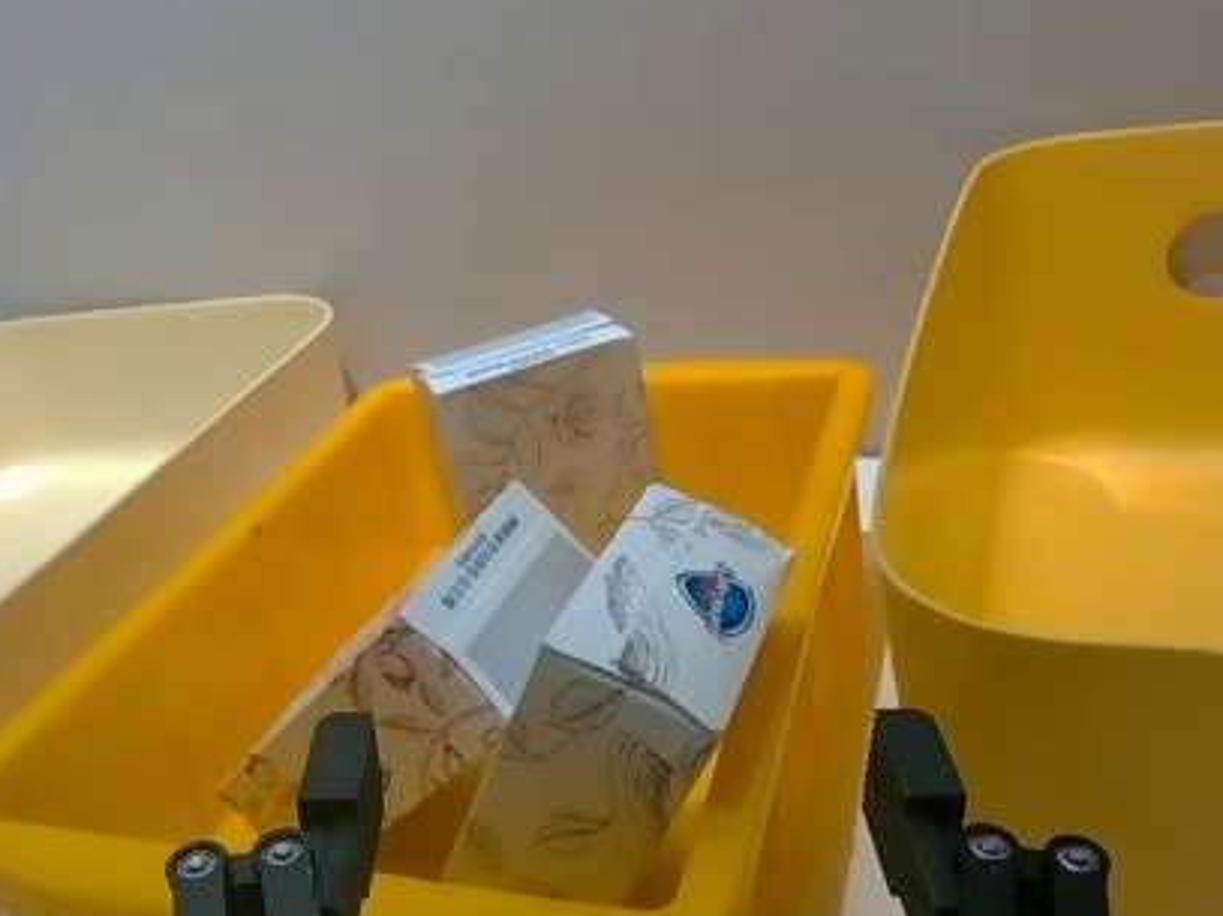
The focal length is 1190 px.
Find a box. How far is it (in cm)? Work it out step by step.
Location: (647, 656)
Edges: (533, 672), (709, 750)
Apparent size = sqrt((709 - 533)**2 + (750 - 672)**2) = 193 px
Real size ~ 3.3 cm
Distance from the camera = focal length * real size / apparent size = 1190 * 3.3 / 193 = 20.3 cm
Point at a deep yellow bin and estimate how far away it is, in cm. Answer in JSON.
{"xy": [1167, 662], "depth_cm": 15.3}
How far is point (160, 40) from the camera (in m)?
0.49
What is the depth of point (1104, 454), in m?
0.42
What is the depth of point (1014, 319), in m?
0.41
